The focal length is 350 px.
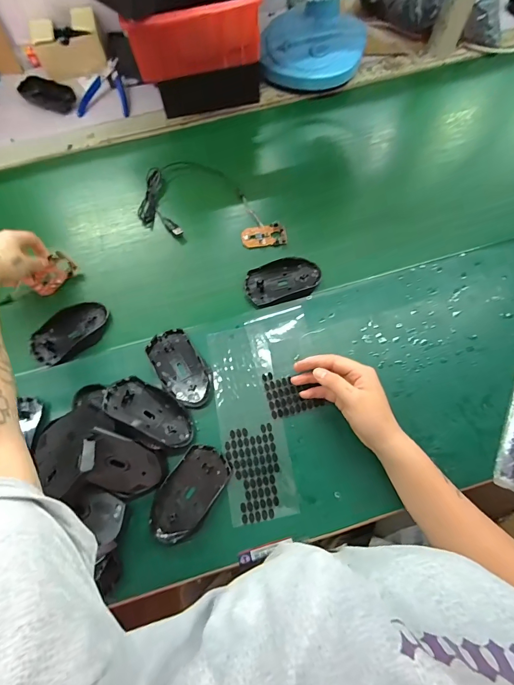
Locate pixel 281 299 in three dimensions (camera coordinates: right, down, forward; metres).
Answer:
(0.037, -0.064, 0.518)

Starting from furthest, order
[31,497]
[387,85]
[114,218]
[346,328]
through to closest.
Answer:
[387,85] → [114,218] → [346,328] → [31,497]

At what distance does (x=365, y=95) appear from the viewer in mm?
876

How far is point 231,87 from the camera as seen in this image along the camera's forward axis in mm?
619

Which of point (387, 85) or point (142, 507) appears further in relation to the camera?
point (387, 85)

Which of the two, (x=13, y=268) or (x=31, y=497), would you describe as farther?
(x=13, y=268)

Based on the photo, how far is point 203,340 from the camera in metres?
0.48

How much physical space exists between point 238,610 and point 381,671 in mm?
108

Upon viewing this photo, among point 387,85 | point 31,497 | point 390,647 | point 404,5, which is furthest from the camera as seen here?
point 387,85

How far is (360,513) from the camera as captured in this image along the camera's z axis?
409 mm

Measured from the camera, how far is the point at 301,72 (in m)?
0.65

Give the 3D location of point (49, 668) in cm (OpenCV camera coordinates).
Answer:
(-9.7, 15.3, 16.2)

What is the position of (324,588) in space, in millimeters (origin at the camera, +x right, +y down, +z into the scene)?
(49, 178, 250)

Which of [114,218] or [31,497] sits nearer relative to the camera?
[31,497]

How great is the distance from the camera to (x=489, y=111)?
1.35 meters

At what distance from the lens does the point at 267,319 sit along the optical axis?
0.48 metres

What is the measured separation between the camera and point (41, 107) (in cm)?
66.7

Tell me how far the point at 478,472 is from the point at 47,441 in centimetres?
52.4

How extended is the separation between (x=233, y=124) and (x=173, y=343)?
0.47m

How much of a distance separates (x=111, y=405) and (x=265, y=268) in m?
0.29

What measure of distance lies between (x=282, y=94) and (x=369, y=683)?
81.3 centimetres

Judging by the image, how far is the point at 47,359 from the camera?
1.612ft

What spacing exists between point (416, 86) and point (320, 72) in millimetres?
304
